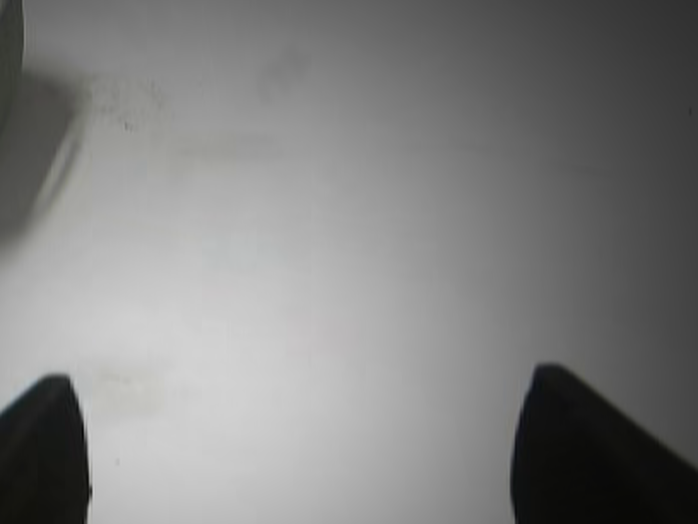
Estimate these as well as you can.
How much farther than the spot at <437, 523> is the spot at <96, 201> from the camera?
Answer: By about 0.089 m.
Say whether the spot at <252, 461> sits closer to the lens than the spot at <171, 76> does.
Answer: yes
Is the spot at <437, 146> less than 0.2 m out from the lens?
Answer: no
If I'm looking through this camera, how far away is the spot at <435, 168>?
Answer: Maybe 0.451 m.
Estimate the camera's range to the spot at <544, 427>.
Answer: 0.112 m or so.
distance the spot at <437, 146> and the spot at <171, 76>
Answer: Roughly 0.157 m.
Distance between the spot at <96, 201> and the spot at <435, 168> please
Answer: Just about 0.177 m.
